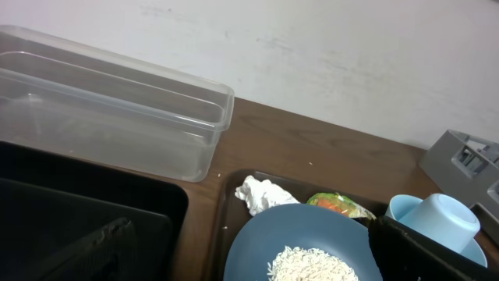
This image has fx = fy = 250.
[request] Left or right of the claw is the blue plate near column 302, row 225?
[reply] Right
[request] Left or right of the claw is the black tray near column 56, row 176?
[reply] Left
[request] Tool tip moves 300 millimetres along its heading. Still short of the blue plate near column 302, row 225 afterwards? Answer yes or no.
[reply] No
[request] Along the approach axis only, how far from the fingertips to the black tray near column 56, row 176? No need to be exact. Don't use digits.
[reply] One hundred forty-seven millimetres
